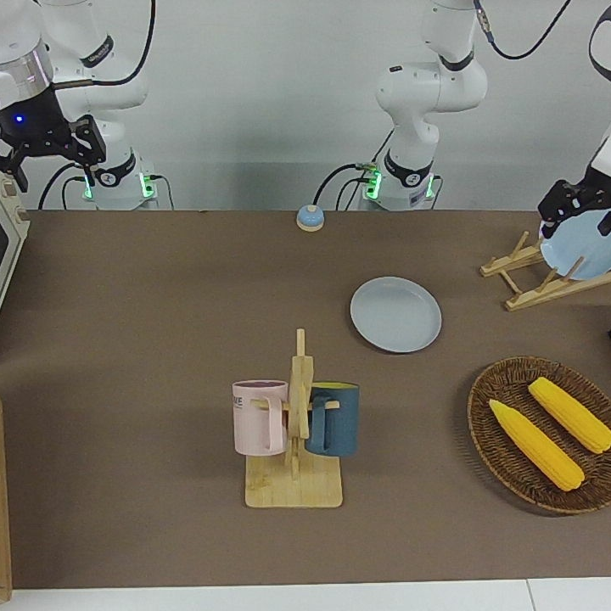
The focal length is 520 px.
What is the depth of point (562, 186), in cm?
73.3
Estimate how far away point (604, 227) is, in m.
0.807
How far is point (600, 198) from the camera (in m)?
0.731
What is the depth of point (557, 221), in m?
0.772
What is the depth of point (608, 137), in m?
0.643
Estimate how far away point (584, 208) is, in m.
0.746
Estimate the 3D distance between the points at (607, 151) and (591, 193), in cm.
11.1
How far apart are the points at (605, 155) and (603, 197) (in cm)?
12.9
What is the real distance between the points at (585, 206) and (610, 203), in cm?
4.0
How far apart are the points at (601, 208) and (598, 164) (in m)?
0.147
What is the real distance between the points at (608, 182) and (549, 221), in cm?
10.3
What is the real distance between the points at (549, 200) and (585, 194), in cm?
4.4
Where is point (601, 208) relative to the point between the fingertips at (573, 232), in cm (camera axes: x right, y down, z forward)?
0.5, -2.7, -6.0
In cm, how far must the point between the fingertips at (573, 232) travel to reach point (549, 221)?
6.7
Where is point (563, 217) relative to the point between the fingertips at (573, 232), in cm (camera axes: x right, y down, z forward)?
-4.5, -1.6, -5.0
